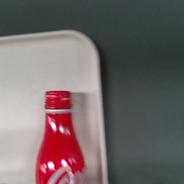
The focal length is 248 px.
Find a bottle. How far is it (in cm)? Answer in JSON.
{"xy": [61, 174], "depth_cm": 24.3}
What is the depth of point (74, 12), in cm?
29.5
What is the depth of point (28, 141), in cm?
30.0
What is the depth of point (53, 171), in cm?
24.3
